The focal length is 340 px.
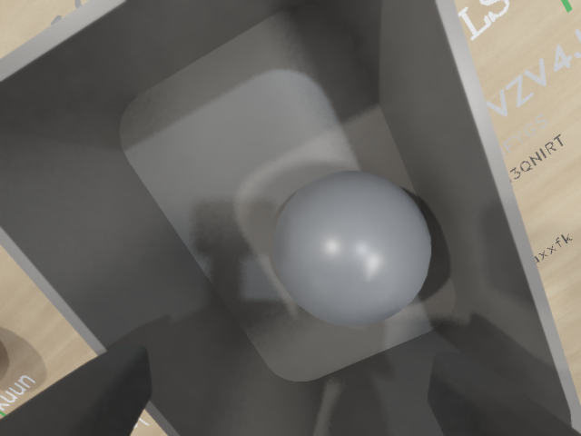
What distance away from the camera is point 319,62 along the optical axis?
0.13 m

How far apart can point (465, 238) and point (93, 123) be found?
0.439ft

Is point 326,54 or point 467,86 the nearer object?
point 467,86

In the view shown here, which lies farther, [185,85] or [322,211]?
[185,85]

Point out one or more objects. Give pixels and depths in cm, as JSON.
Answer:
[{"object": "ball", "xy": [352, 248], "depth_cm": 9.9}, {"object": "bin", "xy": [203, 176], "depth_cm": 14.6}]

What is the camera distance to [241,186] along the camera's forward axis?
5.81 inches

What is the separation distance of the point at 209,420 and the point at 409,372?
94mm

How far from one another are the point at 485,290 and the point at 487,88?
0.08 meters

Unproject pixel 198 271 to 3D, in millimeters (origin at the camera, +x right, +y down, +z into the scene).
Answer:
(-43, 25, 156)

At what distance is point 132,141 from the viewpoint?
0.14 m

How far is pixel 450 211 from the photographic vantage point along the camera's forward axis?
115 millimetres

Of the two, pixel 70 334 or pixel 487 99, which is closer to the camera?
pixel 487 99

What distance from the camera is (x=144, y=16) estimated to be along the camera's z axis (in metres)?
0.07

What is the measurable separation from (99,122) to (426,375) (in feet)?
0.56

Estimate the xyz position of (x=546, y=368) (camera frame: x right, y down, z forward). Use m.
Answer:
(0.075, 0.044, 0.100)

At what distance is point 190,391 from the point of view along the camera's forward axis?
11.1 cm

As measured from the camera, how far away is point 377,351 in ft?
0.58

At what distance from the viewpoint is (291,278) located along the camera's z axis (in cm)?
11.1
